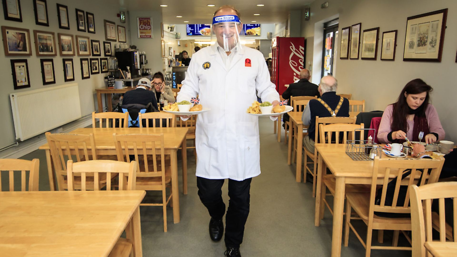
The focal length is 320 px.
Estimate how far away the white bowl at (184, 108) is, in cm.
205.5
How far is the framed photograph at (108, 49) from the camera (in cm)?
834.4
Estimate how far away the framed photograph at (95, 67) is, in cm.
765.6
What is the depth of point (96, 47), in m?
7.656
